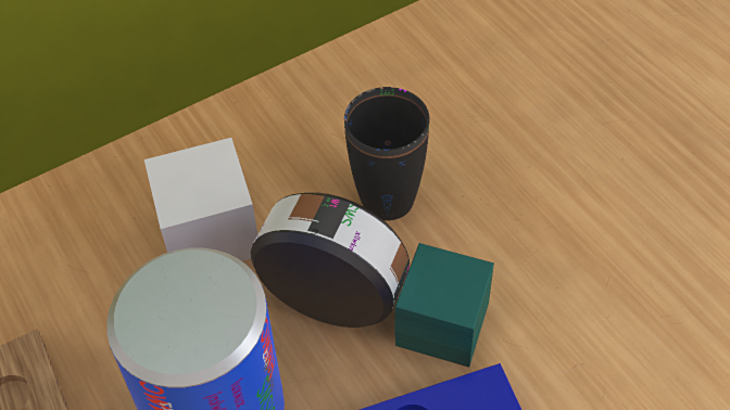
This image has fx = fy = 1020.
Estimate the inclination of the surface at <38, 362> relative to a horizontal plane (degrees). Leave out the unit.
0
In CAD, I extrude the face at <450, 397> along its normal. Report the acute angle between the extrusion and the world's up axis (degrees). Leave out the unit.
0
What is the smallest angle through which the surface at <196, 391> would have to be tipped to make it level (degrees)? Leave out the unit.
89
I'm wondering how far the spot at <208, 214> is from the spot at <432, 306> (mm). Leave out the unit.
138
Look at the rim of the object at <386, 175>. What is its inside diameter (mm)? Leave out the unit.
47
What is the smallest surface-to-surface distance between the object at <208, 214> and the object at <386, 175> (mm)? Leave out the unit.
63
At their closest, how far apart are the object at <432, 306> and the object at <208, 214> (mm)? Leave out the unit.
97
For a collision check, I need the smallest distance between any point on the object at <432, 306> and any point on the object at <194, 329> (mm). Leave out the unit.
68
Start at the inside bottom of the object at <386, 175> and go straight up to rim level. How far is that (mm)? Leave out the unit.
73
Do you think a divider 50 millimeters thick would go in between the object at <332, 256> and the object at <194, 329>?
no
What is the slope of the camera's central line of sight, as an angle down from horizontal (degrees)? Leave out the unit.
54
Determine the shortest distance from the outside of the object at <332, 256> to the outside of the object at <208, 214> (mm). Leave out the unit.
11
